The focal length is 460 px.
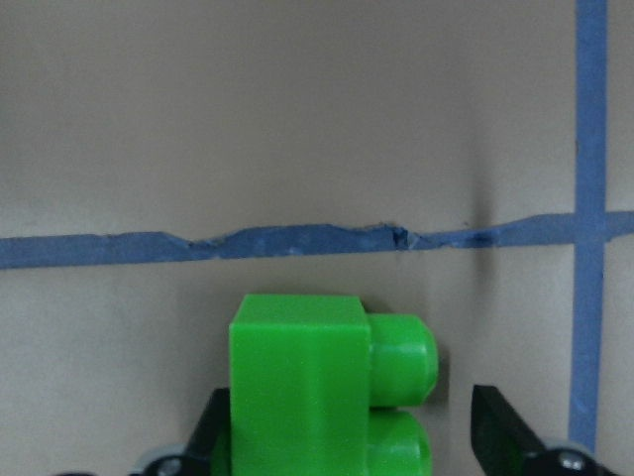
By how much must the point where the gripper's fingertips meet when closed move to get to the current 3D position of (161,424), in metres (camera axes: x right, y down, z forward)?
(-0.067, 0.008, 0.001)

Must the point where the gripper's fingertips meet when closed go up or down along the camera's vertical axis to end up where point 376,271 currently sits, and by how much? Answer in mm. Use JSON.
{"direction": "up", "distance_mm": 47}

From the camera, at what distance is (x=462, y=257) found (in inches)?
6.05

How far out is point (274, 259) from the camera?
15.3 centimetres

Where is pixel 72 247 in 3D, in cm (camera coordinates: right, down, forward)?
(-8.1, 0.3, 15.2)

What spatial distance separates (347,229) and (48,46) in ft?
0.361

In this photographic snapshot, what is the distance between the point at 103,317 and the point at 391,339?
0.315ft

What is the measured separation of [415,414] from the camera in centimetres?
16.1

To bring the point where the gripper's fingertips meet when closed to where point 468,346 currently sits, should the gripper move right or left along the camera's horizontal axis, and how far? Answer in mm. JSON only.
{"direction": "right", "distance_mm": 39}

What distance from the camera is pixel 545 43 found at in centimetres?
14.4

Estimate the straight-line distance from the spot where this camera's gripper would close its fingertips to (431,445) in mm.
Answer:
32

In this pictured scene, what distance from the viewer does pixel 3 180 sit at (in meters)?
0.148

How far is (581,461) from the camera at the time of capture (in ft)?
0.335

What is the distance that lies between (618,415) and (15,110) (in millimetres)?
228

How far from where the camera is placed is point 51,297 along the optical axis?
15.4cm

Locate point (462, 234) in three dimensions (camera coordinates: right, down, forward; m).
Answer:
(0.047, -0.001, 0.153)

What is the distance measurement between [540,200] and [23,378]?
0.185 meters

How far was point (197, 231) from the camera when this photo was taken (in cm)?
15.1

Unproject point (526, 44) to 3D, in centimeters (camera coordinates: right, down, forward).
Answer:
(6.5, -6.1, 14.4)

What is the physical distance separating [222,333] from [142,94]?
0.268 ft

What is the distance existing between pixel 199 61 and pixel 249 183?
4.1 cm

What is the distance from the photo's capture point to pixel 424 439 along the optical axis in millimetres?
140
